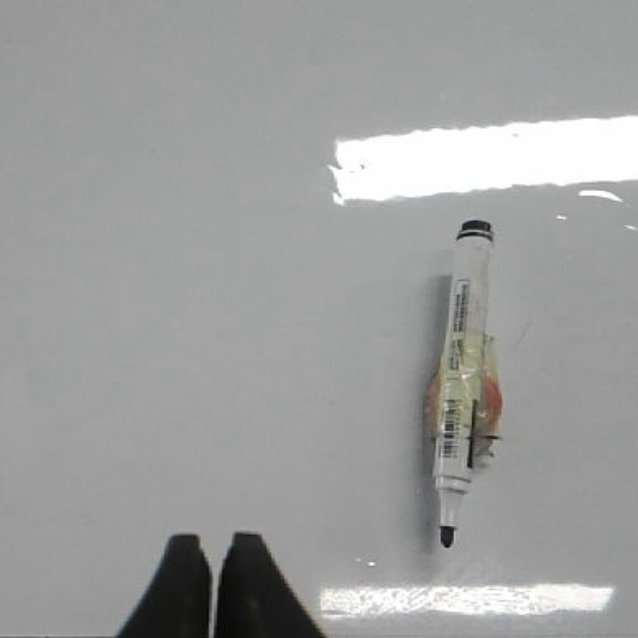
Operator: how wide the marker is in cm? Return JSON.
Robot: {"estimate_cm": 1.7}
Operator: wondering how long the marker is
(Unit: cm) Return JSON.
Robot: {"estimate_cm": 13.5}
